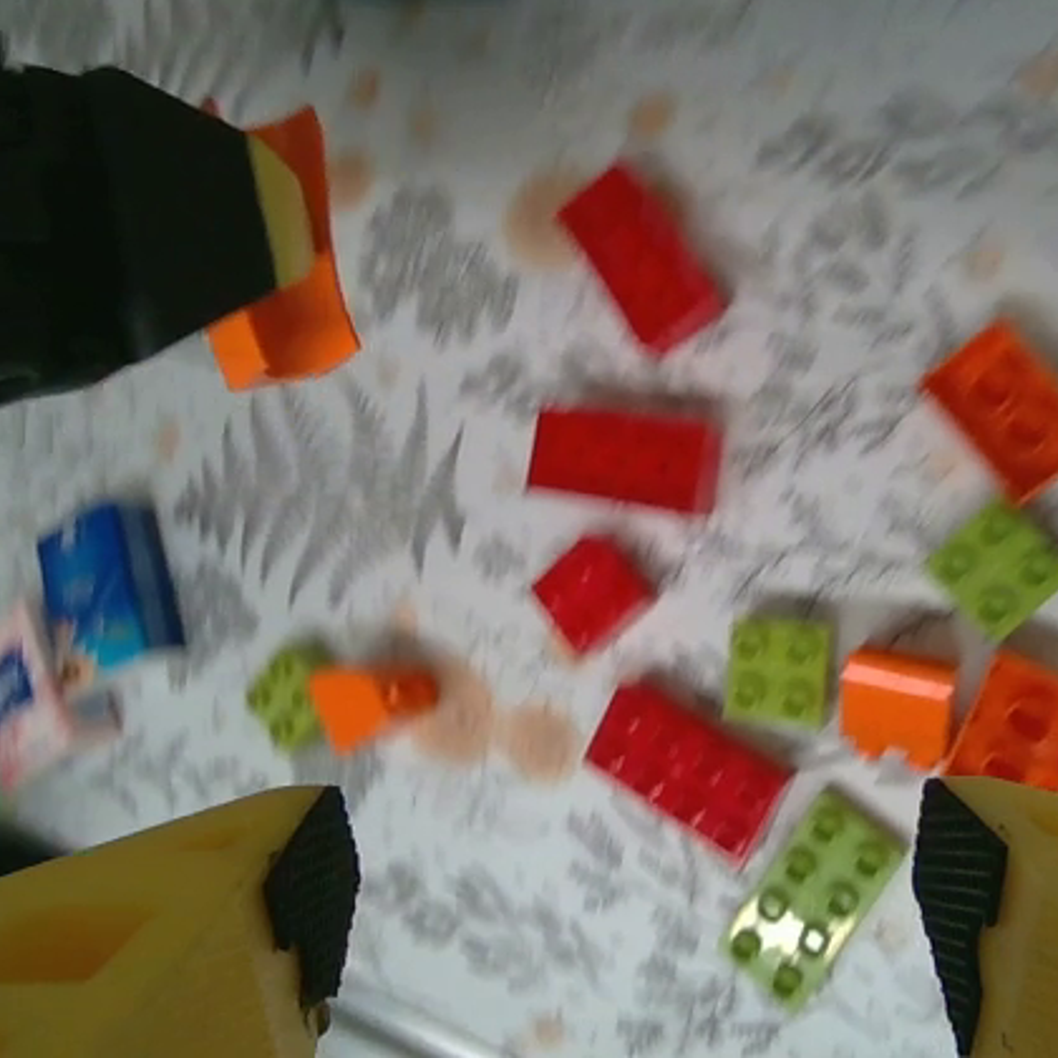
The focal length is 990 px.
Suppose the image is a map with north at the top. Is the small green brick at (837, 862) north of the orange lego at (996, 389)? No
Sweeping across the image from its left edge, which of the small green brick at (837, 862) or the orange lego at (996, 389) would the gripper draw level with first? The small green brick
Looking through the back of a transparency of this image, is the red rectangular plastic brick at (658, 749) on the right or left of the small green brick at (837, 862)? Right
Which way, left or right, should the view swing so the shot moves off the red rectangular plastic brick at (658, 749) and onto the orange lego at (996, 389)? Right
